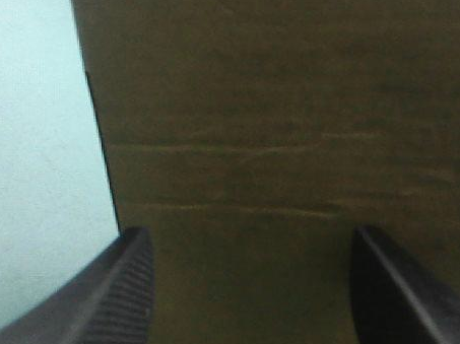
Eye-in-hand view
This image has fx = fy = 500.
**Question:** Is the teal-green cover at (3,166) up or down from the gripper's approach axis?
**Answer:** To aim directly at the teal-green cover at (3,166), the end effector must shift, in its own frame, down.

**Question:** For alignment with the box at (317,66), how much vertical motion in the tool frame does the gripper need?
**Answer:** Measured in the wrist cam image, the box at (317,66)'s vertical distance from the end effector's aim line is 4.6 cm up.

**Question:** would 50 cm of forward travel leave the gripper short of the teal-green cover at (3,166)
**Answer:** Nope.

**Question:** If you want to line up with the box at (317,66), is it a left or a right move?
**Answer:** Relative to the gripper, the box at (317,66) is on the right.

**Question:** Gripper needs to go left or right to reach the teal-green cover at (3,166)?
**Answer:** Compared with the jaws, the teal-green cover at (3,166) is off to the left.

